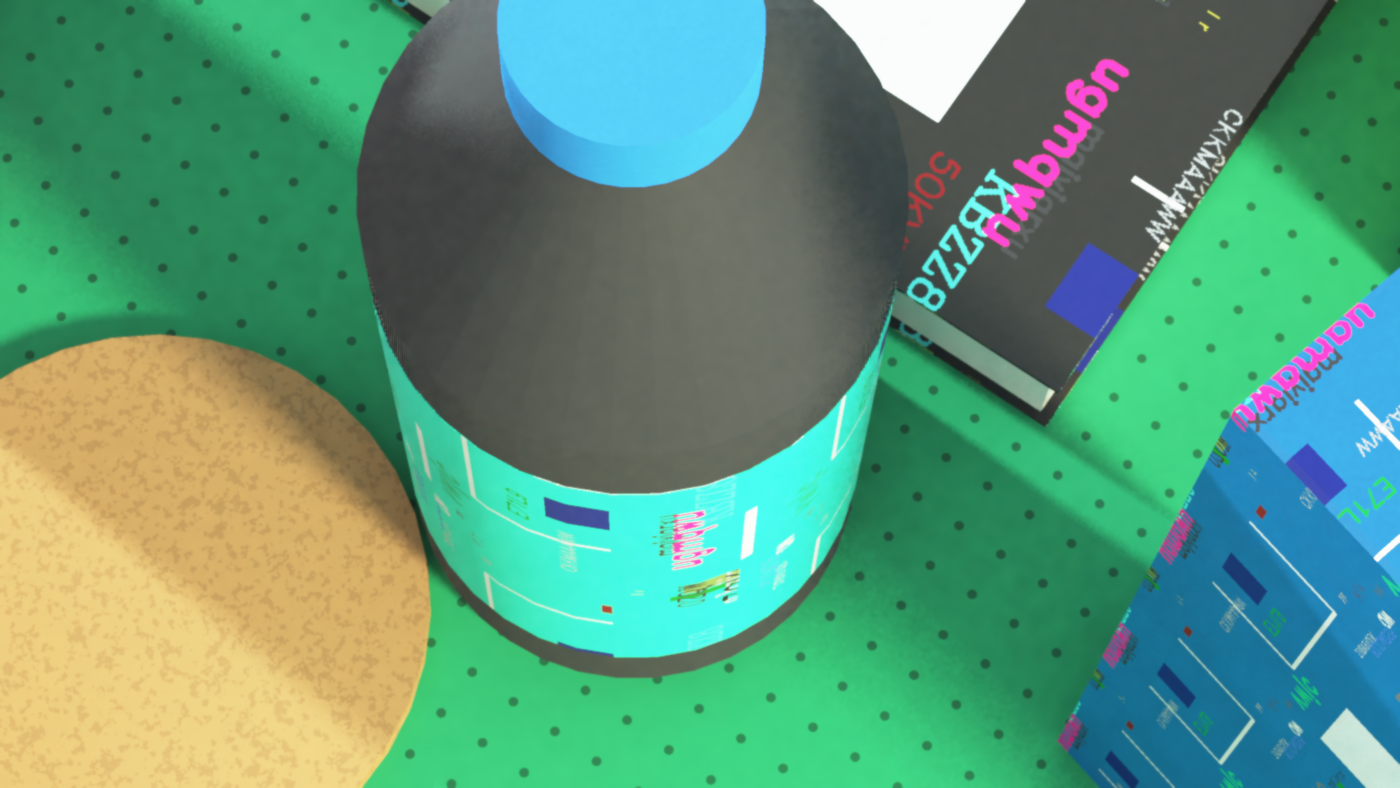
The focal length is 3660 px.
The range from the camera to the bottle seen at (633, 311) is 0.435 m.
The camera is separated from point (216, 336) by 0.585 m.
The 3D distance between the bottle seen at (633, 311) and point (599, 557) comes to 0.072 m.
